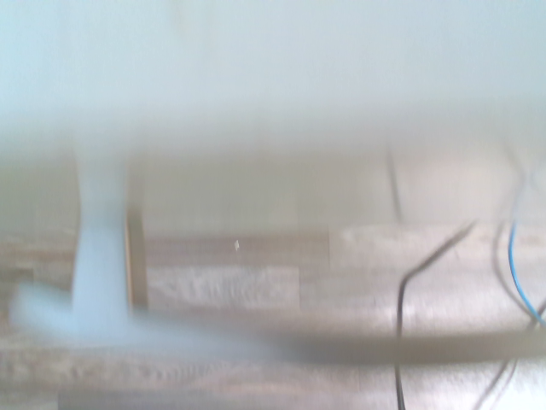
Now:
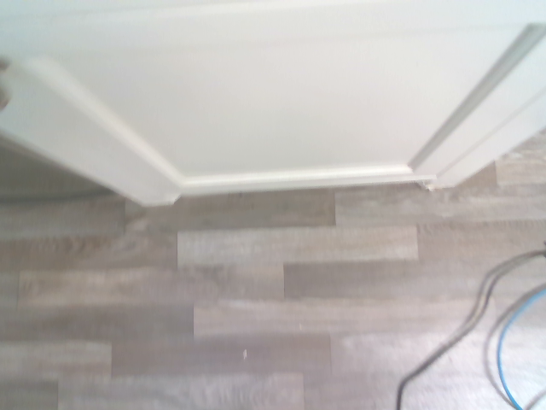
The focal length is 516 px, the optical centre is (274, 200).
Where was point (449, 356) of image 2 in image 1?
[456, 251]
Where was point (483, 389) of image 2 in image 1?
[491, 286]
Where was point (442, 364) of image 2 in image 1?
[448, 259]
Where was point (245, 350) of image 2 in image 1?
[237, 241]
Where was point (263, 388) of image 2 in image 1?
[255, 281]
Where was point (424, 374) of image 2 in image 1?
[428, 270]
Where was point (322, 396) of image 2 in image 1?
[318, 291]
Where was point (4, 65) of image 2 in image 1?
out of view
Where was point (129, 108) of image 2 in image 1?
out of view
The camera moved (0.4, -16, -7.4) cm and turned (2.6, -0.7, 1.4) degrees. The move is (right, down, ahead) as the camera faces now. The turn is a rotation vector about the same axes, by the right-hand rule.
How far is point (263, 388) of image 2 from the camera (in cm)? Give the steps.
In image 1: (255, 281)
Lens distortion: small
Without the rotation = (255, 281) rotated by (-2.6, 0.7, -1.4) degrees = (263, 306)
Shift in y = 306 - 388 = -82 px
Pixels from centre = 306 - 200 = 106 px
Depth = (focal length * move down - pixels from centre * move ahead) / shift = (516 * (-16) - 106 * (-7.4)) / (-82) = (-8256 - (-784.4)) / (-82) = -7471.6 / (-82) = 91.1 cm
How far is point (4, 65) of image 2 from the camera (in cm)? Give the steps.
In image 1: out of view, so can't triangulate
Depth ≈ 36.4 cm
